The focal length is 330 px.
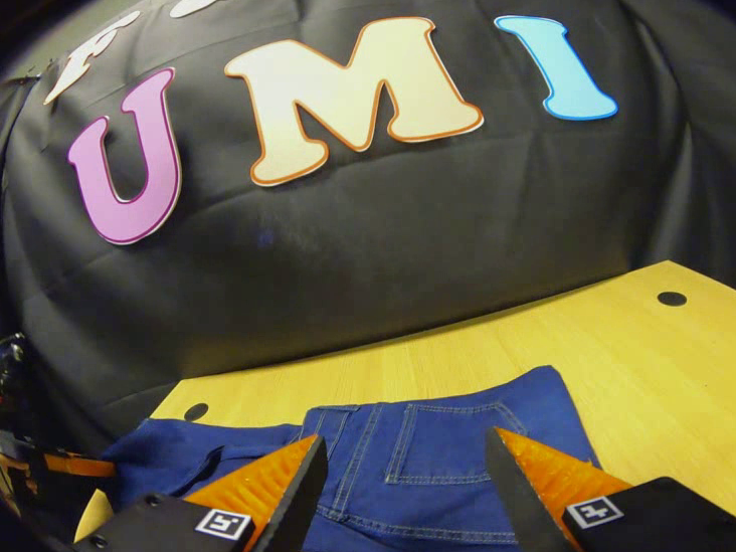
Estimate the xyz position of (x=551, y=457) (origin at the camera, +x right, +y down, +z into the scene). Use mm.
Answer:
(73, 83, 95)

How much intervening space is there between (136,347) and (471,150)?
0.840m

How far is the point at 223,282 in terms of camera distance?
53.1 centimetres

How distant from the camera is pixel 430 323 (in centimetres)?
56.6

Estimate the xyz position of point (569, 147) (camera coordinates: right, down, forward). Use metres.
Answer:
(0.341, -0.266, 0.440)

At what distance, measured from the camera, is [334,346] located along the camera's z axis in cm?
59.3

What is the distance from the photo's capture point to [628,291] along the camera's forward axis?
0.453 m

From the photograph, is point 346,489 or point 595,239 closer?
point 346,489

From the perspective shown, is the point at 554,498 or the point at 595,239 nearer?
the point at 554,498

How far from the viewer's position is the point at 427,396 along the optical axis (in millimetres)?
400

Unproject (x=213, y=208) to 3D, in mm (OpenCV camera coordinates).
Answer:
(-258, -129, 481)

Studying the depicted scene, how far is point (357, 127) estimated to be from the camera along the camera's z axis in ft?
1.490

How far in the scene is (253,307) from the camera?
0.554 m

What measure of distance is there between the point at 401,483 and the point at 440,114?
55.6 centimetres

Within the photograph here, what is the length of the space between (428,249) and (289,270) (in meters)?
0.233

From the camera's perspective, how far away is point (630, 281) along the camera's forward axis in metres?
0.481

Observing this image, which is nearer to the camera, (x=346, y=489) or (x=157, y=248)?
(x=346, y=489)

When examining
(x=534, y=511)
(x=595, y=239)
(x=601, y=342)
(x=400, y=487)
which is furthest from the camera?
(x=595, y=239)

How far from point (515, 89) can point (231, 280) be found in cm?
62.0

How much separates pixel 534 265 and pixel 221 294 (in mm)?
563

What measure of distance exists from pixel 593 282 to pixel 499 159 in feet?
1.101

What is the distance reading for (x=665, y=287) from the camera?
410 mm

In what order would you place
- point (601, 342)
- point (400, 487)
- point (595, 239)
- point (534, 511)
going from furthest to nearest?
point (595, 239) > point (601, 342) > point (400, 487) > point (534, 511)
